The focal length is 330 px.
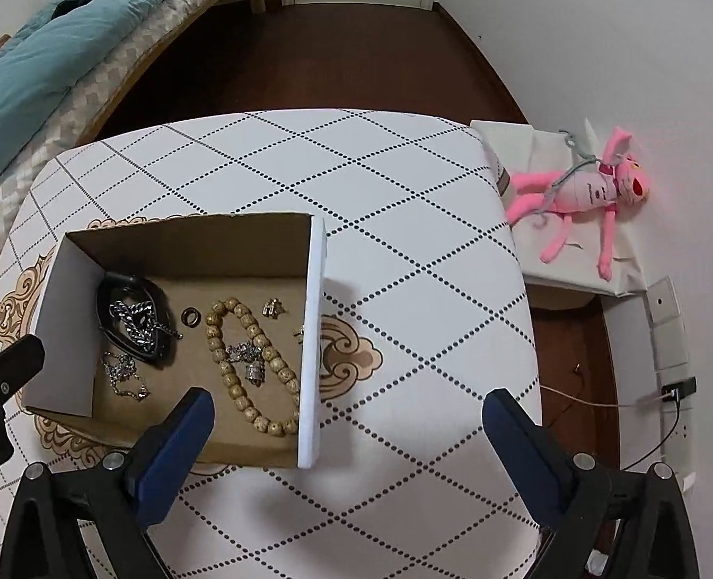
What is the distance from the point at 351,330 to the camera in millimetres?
212

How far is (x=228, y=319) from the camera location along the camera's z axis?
0.679 feet

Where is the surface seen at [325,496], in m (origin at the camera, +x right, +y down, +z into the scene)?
(-0.018, 0.125, 0.169)

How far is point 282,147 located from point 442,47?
1513 mm

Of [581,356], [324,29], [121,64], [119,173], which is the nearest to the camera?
[119,173]

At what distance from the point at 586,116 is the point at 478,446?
0.856 metres

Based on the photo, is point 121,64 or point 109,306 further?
point 121,64

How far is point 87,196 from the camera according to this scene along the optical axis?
24.8 centimetres

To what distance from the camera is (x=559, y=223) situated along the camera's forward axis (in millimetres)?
594

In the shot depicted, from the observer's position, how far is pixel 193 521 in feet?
0.501

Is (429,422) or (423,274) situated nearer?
(429,422)

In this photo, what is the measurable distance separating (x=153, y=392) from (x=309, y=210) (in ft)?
0.585

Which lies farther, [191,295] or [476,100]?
[476,100]

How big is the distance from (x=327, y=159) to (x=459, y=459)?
256mm

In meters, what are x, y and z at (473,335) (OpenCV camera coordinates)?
(0.081, 0.031, 0.214)

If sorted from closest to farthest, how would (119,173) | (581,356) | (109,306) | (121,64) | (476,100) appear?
(109,306)
(119,173)
(121,64)
(581,356)
(476,100)

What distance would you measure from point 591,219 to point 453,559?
0.703 metres

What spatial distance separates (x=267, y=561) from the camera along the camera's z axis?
0.483 feet

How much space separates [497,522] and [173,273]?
0.935ft

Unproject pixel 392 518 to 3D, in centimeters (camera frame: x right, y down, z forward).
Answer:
(2.3, 14.1, 16.5)

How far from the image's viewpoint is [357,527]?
0.162 meters

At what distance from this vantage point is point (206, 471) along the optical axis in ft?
0.552

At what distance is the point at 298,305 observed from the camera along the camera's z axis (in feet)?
0.701
